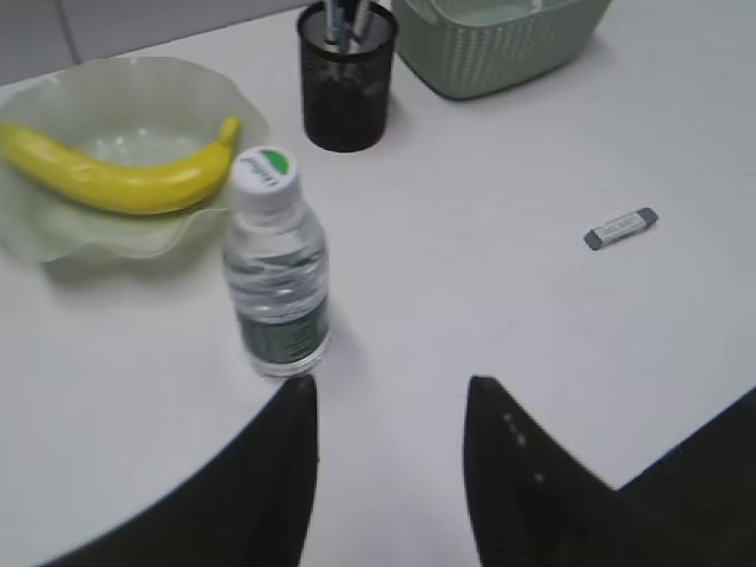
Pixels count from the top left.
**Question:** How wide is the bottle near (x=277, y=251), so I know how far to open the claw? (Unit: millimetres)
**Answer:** around 56 mm

